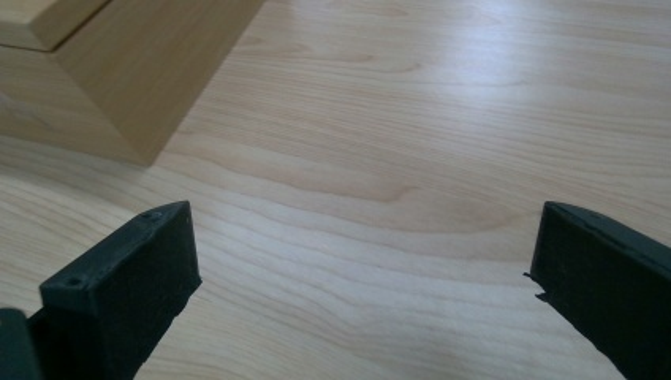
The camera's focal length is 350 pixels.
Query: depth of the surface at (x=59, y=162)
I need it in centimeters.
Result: 20.2
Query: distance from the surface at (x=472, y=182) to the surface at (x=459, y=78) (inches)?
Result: 3.1
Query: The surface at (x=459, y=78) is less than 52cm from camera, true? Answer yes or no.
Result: yes
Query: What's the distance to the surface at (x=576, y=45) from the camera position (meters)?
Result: 0.228
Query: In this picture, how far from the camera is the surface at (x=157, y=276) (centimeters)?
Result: 6.9
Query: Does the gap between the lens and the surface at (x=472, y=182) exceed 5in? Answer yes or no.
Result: yes
